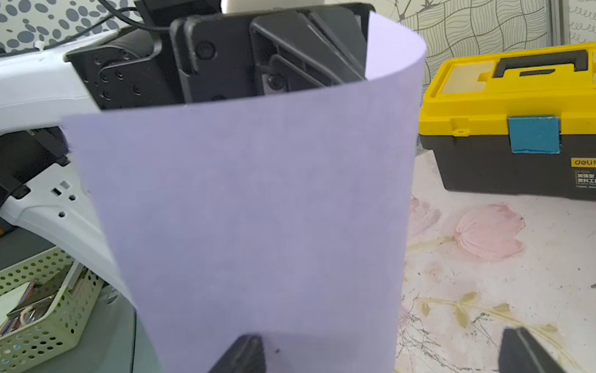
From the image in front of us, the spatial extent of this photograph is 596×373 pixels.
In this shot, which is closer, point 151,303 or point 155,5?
point 151,303

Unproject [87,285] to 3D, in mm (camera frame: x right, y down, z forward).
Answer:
(-376, 164, 826)

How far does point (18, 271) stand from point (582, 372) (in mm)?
1005

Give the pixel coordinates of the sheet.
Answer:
(248, 227)

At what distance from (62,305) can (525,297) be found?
743mm

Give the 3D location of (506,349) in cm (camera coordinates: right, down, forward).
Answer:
(5.2, 3.8, 8.8)

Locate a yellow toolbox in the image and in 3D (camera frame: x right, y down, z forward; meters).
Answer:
[559,84], at (0.354, -0.127, 0.433)

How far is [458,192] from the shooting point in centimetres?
62.8

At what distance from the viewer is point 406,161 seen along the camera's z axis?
87 mm

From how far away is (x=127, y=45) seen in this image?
266mm

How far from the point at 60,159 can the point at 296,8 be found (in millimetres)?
386

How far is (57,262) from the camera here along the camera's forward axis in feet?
2.942

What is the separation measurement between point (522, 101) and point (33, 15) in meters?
0.731

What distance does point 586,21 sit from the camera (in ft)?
1.983

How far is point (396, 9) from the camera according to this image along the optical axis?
649 millimetres

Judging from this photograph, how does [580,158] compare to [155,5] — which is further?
[580,158]

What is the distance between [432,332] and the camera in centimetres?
47.9

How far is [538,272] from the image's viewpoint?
46.1 cm
